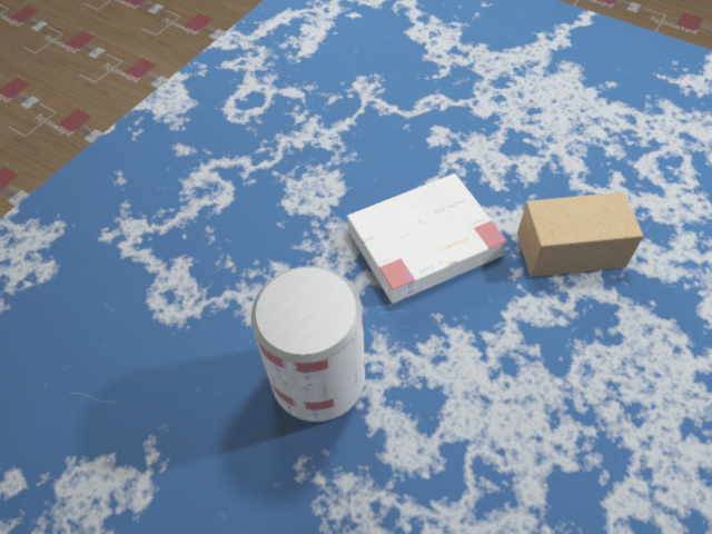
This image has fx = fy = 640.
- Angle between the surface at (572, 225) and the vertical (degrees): 90
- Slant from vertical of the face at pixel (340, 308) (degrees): 90
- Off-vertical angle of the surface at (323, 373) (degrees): 0
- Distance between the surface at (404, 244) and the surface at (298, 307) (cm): 16.3
